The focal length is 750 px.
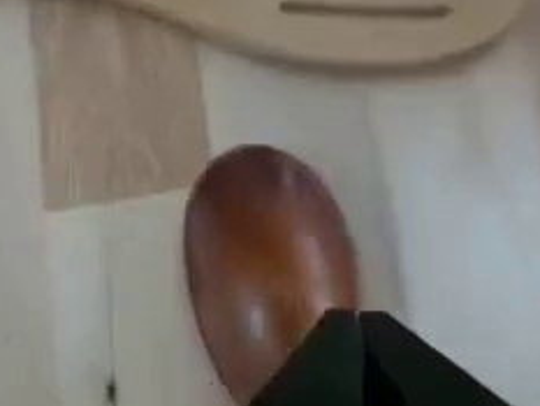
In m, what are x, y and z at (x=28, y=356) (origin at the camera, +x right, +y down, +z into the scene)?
(-0.062, 0.039, 0.194)

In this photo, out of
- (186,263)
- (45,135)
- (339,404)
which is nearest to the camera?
(339,404)

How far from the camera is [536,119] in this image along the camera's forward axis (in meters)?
0.197

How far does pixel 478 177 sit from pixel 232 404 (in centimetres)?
8.5

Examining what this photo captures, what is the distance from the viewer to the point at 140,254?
19.8 centimetres

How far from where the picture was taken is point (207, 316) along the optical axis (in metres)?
0.178

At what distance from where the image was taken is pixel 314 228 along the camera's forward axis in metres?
0.176

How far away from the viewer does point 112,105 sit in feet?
0.681

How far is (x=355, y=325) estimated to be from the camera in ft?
0.318

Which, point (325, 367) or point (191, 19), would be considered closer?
point (325, 367)

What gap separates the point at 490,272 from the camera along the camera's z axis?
18.9 centimetres

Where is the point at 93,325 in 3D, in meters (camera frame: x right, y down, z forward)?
(-0.045, 0.032, 0.195)

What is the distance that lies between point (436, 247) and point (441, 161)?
0.075 ft

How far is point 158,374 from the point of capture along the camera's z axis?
7.51 inches

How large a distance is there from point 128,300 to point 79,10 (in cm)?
8.3

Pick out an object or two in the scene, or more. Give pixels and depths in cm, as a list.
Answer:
- spoon bowl (270, 263): 17.3 cm

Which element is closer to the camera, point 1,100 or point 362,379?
point 362,379

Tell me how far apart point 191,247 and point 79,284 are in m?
0.035
